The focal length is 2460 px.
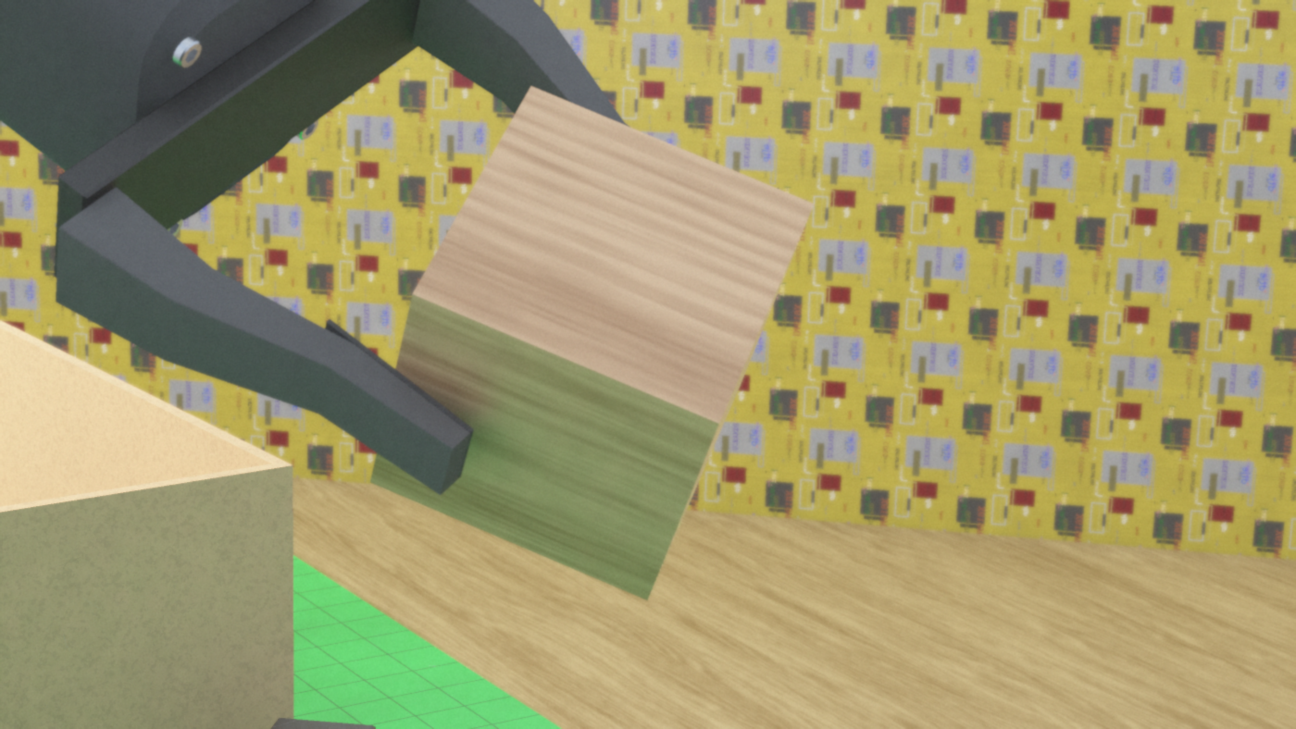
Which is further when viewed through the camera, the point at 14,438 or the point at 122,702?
the point at 14,438

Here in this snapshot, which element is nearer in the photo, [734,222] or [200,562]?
[734,222]

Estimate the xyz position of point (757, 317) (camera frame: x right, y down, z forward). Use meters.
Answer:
(0.016, -0.007, 0.366)

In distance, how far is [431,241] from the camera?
4.363m

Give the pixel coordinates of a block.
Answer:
(592, 335)

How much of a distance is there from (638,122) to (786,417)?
57.9 cm

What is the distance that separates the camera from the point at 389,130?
170.46 inches

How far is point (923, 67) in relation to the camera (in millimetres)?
4138

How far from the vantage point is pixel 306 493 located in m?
4.419

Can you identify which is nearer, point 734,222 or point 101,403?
point 734,222

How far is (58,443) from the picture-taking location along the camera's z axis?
103.3cm

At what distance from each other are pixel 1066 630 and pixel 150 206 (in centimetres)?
355.0

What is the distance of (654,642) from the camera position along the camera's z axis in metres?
3.725

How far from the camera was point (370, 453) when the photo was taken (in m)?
4.476

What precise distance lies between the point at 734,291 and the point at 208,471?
0.582 m

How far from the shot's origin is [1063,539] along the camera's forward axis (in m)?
4.283

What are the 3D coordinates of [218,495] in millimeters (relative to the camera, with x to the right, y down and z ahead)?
(-150, 46, 862)

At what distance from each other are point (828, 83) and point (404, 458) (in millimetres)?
3850
